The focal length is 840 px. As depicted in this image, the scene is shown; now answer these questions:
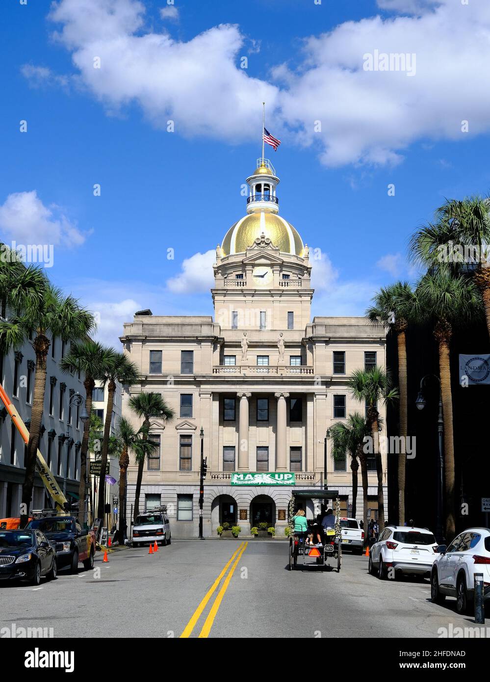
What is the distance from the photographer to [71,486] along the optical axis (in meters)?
64.6

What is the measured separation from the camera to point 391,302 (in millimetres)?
39469

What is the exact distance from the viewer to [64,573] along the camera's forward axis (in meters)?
25.5

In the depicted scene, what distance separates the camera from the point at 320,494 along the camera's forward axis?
68.2 meters

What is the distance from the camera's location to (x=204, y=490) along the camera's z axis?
70.9 m

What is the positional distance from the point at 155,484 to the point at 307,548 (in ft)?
150

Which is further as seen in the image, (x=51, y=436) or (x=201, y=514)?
(x=201, y=514)

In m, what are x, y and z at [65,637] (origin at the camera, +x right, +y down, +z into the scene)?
(-2.30, 3.81, 10.75)

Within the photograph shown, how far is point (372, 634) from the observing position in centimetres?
1197

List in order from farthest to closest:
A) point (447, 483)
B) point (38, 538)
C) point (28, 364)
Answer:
point (28, 364)
point (447, 483)
point (38, 538)

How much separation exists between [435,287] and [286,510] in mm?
42144

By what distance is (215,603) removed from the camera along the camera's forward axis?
15.7m

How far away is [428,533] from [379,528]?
20883 mm

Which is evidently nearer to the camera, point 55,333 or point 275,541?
point 55,333

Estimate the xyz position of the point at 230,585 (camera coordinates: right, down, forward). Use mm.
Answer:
(-344, 5916, 20219)

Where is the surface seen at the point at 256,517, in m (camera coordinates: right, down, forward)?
(1.02, 15.38, 72.69)

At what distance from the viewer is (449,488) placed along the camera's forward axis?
3155cm

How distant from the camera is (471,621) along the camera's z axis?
48.5ft

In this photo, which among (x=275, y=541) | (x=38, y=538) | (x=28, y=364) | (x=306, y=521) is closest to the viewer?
(x=38, y=538)

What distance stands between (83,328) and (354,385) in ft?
70.1

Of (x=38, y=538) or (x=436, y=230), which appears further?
(x=436, y=230)
